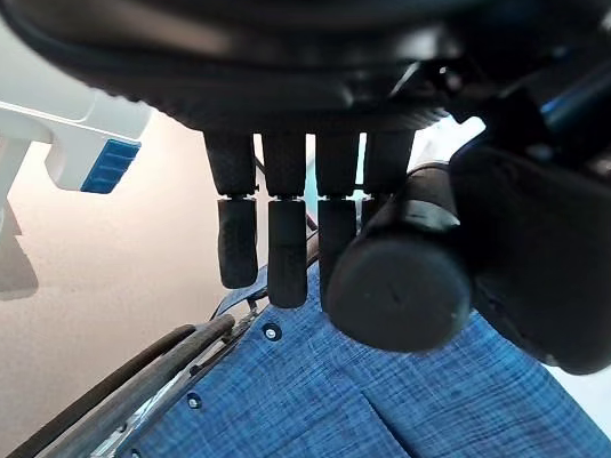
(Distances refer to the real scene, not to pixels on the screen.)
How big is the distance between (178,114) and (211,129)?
0.035ft

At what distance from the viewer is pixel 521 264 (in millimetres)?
65

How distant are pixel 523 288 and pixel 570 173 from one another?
25 millimetres

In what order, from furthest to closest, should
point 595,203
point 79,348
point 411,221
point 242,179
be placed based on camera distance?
point 79,348 → point 242,179 → point 411,221 → point 595,203

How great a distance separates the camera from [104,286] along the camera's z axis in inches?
31.07

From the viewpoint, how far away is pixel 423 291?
69 mm

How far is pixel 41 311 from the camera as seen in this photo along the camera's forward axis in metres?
0.665

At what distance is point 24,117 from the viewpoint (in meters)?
0.374

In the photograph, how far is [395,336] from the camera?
2.96 inches

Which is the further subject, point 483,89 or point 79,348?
point 79,348

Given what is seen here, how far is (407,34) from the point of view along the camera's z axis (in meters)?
0.051

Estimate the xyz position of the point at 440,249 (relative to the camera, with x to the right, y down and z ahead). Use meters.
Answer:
(0.027, 0.004, 0.067)

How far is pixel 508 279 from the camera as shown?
0.068 m

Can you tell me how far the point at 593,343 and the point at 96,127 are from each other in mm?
489

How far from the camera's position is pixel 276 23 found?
5.0 cm

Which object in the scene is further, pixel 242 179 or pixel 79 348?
pixel 79 348

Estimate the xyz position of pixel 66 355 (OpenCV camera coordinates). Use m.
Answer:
(-0.434, 0.232, 0.635)

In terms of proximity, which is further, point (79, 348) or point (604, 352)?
point (79, 348)

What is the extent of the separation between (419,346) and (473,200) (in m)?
0.034

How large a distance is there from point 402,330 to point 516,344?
0.094 feet

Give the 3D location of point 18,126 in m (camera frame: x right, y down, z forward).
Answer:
(-0.299, -0.106, 0.381)

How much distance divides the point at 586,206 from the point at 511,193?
12mm

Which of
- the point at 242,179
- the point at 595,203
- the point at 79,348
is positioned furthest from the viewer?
the point at 79,348
